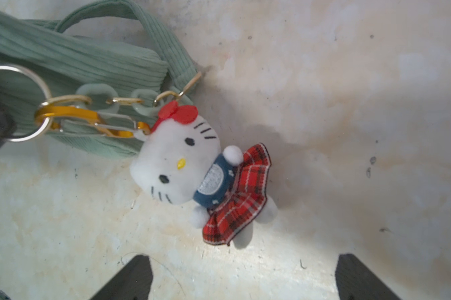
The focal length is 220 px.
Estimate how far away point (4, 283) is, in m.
0.283
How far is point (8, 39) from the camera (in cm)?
11.7
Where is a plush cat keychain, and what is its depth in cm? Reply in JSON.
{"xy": [180, 168], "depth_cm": 11.9}
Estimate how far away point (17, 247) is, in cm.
27.6
